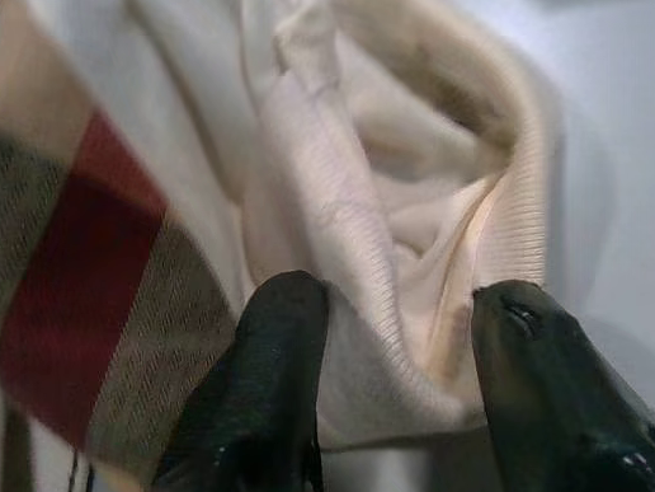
how far between the spot at [578, 85] and the spot at [241, 423]
Give it in millimeters. Roughly is fine. Just the number.
123
how far away is the spot at [566, 406] from the camera in this shot
Give it in millimeters. Roughly is fine. Just the number.
63
Estimate the distance that separates the spot at [566, 406] and the spot at [575, 360]. Give it in millimeters. Roughly is fine. Just the number.
8
What's the spatial distance between the spot at [470, 126] and the spot at [334, 341]? Give it in millimeters. Roughly is fine. Just the number.
69
The spot at [241, 423] closer than the spot at [335, 374]? (Y/N)
Y
Tell which is farther away: the spot at [334, 341] or the spot at [578, 85].
spot at [578, 85]
How much farther from the viewer is the spot at [470, 126] than the spot at [575, 360]? Give it in millimeters. Roughly is fine. Just the number.
64
